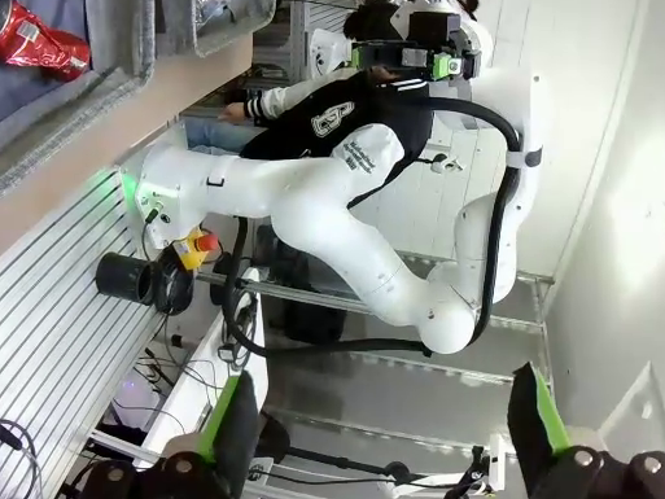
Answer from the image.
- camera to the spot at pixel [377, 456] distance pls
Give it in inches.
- Estimated at 113.0 in.
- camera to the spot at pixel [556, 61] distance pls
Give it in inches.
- Estimated at 115.5 in.
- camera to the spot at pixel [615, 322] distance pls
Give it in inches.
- Estimated at 101.2 in.
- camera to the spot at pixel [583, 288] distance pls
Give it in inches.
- Estimated at 126.3 in.
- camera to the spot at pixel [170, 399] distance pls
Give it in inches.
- Estimated at 33.7 in.
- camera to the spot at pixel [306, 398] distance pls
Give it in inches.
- Estimated at 125.7 in.
